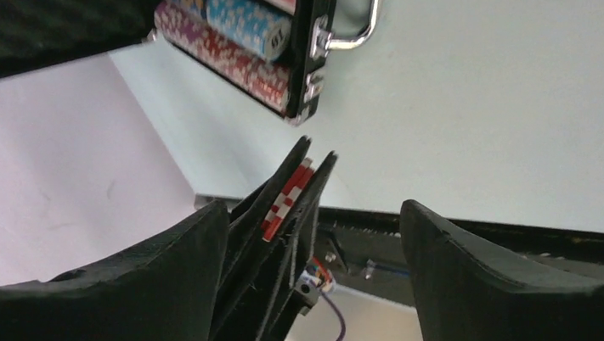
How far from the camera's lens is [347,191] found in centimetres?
40.9

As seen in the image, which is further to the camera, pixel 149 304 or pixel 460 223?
pixel 460 223

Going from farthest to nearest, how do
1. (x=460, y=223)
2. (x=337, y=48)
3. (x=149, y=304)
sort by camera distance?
(x=460, y=223) > (x=337, y=48) > (x=149, y=304)

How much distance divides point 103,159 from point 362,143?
529 mm

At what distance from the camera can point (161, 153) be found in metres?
0.739

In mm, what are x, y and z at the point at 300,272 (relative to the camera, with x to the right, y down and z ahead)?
(-1, 58, 208)

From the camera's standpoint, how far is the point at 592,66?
0.196 meters

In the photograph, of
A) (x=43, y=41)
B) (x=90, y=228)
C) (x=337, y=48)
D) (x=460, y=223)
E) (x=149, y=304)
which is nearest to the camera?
(x=149, y=304)

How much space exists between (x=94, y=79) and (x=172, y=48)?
0.272 m

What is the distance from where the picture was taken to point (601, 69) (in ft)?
0.639

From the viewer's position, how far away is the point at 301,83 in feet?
1.009

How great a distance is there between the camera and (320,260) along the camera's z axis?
534 millimetres

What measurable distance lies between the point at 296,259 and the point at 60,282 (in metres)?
0.142

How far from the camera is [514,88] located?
0.758 feet

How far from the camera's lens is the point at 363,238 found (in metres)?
0.438

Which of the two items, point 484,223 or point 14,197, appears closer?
point 484,223

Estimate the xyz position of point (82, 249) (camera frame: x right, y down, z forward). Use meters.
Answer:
(-0.385, 0.140, 0.654)

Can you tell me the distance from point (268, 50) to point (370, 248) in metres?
0.260

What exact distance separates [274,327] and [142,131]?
62.0 cm

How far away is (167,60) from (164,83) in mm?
58

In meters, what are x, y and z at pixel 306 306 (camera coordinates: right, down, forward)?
(0.003, 0.080, 0.215)

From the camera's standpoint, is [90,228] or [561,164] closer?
[561,164]

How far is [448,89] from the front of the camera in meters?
0.263
